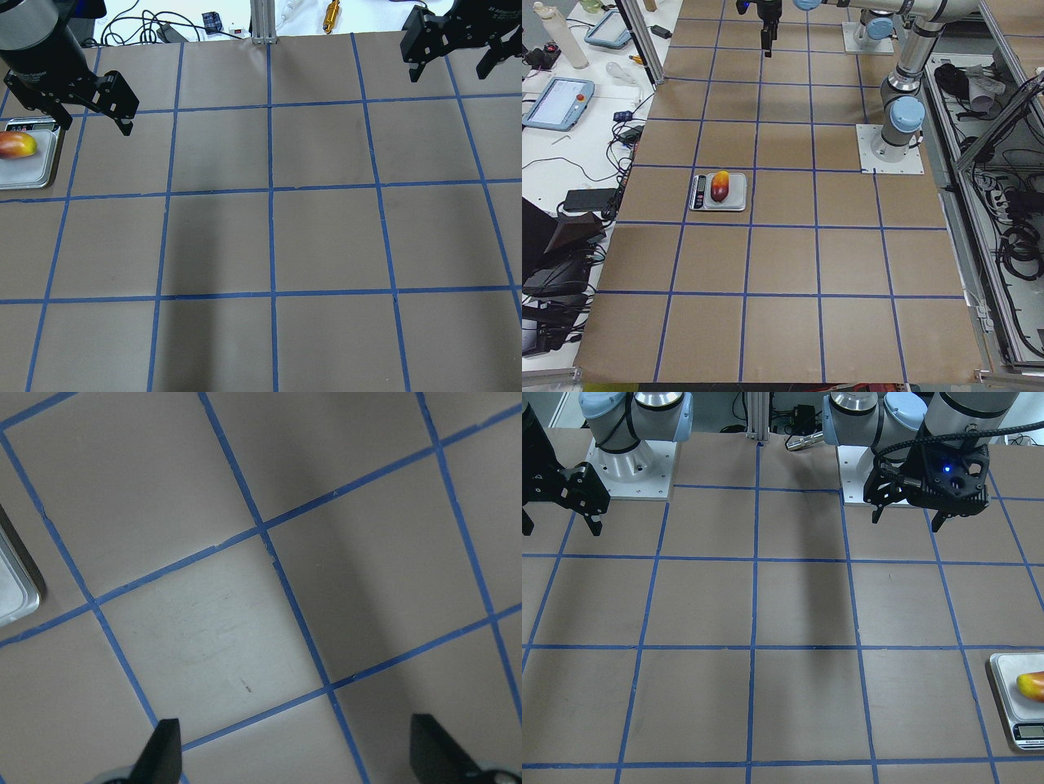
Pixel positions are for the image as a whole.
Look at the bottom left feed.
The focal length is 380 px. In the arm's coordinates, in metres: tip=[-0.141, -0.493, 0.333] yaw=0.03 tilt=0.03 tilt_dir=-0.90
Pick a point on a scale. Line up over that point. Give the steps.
Scale: pixel (15, 586)
Where the gripper would land: (269, 597)
Gap right in the image ≈ -0.305 m
Gap up in the image ≈ 0.029 m
Image right, in the arm's axes = (cos(yaw), sin(yaw)) = (cos(0.03), sin(0.03)) = (1.000, 0.030)
Image up, in the arm's axes = (-sin(yaw), cos(yaw)) = (-0.030, 1.000)
Move = gap right × image right + gap up × image up = -0.305 × (1.000, 0.030) + 0.029 × (-0.030, 1.000) = (-0.306, 0.020) m
Goal = tip + move = (-0.141, -0.493) + (-0.306, 0.020) = (-0.447, -0.473) m
Length of the move = √((-0.306)² + 0.020²) = 0.307 m
Lined up already (within 0.02 m)? 0.307 ≥ 0.02, so no
